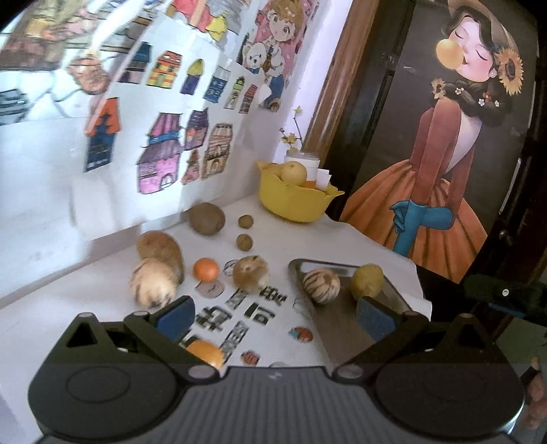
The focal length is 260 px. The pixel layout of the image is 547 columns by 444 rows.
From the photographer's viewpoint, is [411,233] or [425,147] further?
[411,233]

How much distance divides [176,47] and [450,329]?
0.345 m

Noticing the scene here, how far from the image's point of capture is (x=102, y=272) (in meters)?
0.253

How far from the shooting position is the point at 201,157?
389mm

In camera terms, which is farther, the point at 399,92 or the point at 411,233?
the point at 411,233

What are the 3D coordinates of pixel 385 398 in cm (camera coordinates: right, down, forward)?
(2.4, 3.6, 4.4)

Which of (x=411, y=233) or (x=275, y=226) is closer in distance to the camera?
(x=275, y=226)

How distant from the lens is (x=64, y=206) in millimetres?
197

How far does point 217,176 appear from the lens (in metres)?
0.467

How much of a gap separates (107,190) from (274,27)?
0.427 m

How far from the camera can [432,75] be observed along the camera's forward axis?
63.4 cm

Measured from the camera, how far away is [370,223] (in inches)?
35.50

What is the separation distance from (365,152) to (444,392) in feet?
2.931

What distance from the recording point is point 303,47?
1.713 feet

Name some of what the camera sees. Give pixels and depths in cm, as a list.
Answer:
- yellow bowl [294, 202]: 54.7 cm
- yellow pear [368, 282]: 36.9 cm
- striped melon [321, 285]: 33.4 cm
- brown kiwi [207, 219]: 40.5 cm
- brown pear [161, 253]: 26.8 cm
- metal tray [342, 328]: 31.8 cm

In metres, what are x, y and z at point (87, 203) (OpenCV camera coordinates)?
(-0.204, -0.037, 0.218)

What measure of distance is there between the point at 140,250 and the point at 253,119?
36.2cm

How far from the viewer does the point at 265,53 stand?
15.88 inches
